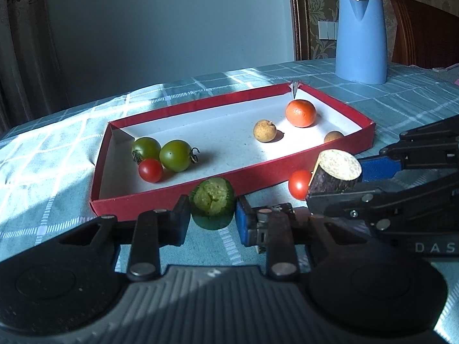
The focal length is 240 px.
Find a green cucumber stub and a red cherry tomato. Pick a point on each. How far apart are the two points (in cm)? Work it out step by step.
Green cucumber stub: at (212, 207), depth ≈ 14.3 cm
Red cherry tomato: at (150, 170), depth ≈ 23.6 cm
Gap across the image ≈ 6.4 cm
Depth gap = 23.6 - 14.3 = 9.3 cm
Straight-line distance = √(gap across the image² + depth gap²) = √(6.4² + 9.3²) = 11.3 cm
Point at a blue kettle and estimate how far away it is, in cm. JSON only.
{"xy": [361, 37], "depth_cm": 46.0}
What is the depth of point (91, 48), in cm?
105.0
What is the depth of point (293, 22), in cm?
94.2
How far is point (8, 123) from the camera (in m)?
0.713
